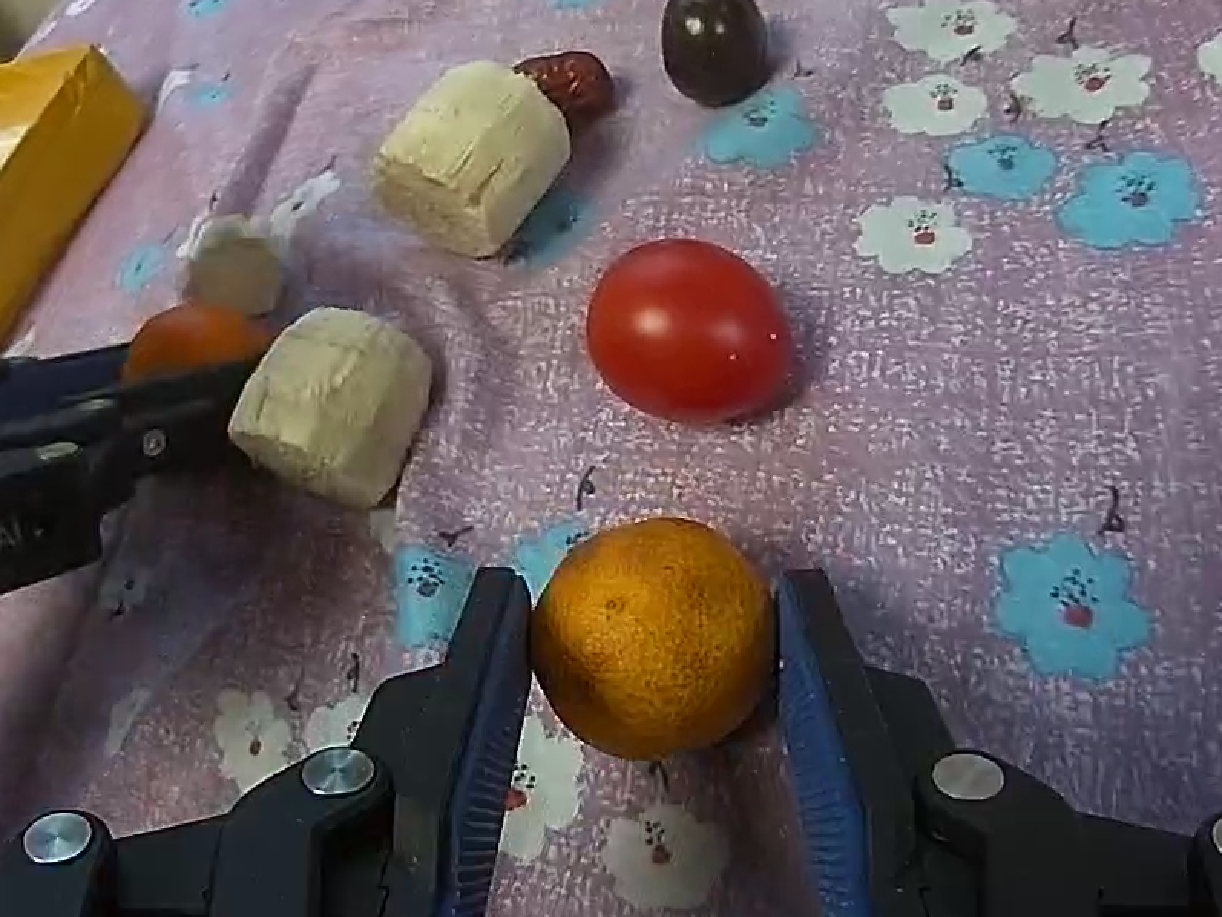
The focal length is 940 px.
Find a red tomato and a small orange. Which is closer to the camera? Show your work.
Red tomato: at (686, 328), depth ≈ 14.2 cm
Small orange: at (650, 640), depth ≈ 10.8 cm
Depths: 10.8 < 14.2
Closer: small orange
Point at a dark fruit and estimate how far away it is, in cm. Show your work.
Location: (710, 23)
Opposite edges: (661, 43), (767, 43)
Size in pixels = 767 − 661 = 106 px
Physical size ≈ 2.2 cm
Depth = focal length × physical size ÷ size in pixels = 940 × 2.2 ÷ 106 = 19.5 cm
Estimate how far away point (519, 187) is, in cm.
18.6
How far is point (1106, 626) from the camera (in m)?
0.113
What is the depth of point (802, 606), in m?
0.110
